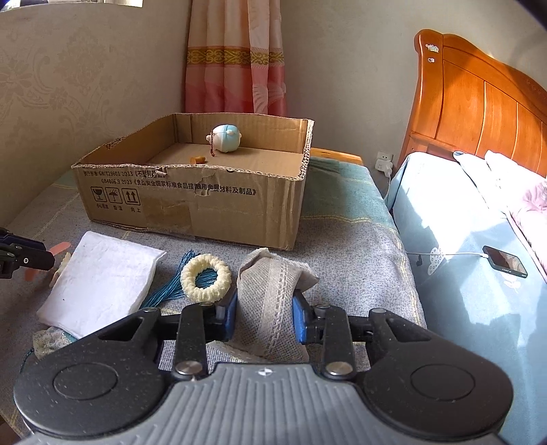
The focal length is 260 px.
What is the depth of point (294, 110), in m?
1.114
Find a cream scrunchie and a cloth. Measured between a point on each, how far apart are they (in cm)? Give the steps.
Cream scrunchie: at (211, 294), depth ≈ 18.2 cm
Cloth: at (107, 277), depth ≈ 18.0 cm
Gap in the image plane ≈ 9.2 cm
Depth gap = 18.2 - 18.0 = 0.2 cm
Distance = sqrt(gap in the image plane^2 + depth gap^2) = sqrt(9.2^2 + 0.2^2) = 9.2 cm
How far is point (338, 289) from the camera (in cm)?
21.0
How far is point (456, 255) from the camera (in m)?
0.510
